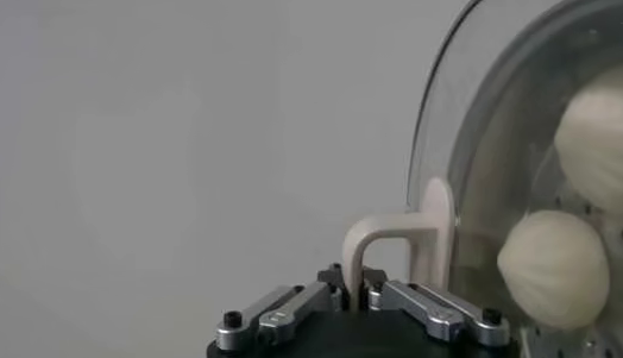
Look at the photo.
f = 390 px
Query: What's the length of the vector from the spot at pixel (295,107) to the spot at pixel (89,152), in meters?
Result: I get 0.274 meters.
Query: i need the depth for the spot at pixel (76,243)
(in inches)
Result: About 21.1 inches from the camera.
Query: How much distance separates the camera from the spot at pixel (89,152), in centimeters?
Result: Roughly 51.8 centimeters.
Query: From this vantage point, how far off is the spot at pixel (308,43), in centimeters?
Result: Around 49.2 centimeters.
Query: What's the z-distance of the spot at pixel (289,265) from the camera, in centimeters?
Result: The depth is 54.0 centimeters.
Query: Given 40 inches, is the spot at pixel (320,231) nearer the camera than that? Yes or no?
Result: Yes
